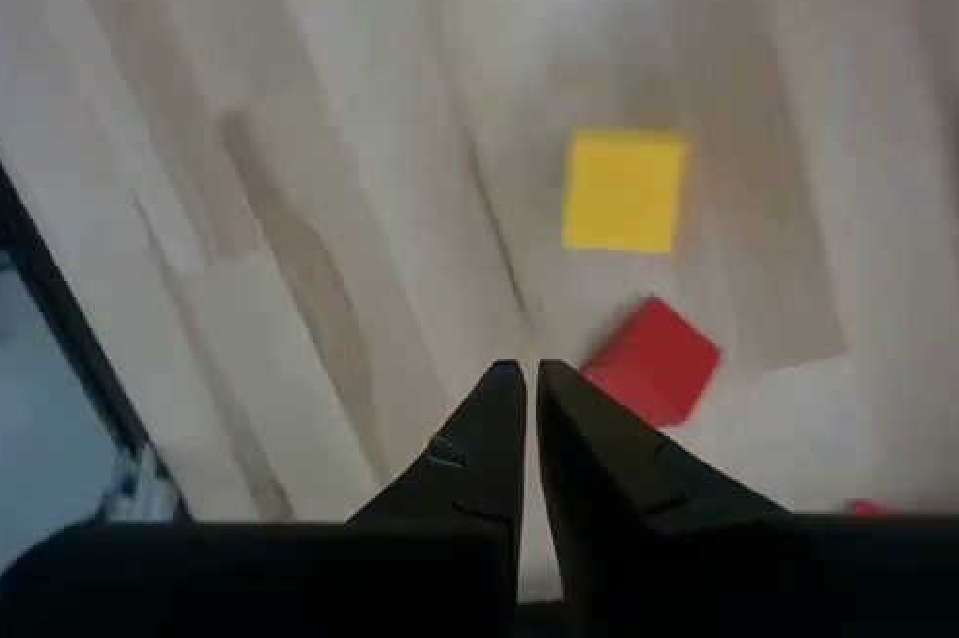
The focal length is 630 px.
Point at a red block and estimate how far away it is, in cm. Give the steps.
Pixel: (653, 365)
Edges: (616, 332), (697, 401)
Size in pixels = sqrt((697 - 616)**2 + (401 - 332)**2) = 106 px
Actual size ~ 3.3 cm
Distance = focal length * actual size / size in pixels = 630 * 3.3 / 106 = 19.6 cm
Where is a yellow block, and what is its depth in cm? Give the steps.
Pixel: (628, 161)
Edges: (567, 185), (680, 194)
Size in pixels = sqrt((680 - 567)**2 + (194 - 185)**2) = 113 px
Actual size ~ 2.9 cm
Distance = focal length * actual size / size in pixels = 630 * 2.9 / 113 = 16.2 cm
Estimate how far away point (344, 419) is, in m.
0.252
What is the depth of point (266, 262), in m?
0.236
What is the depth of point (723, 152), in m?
0.187
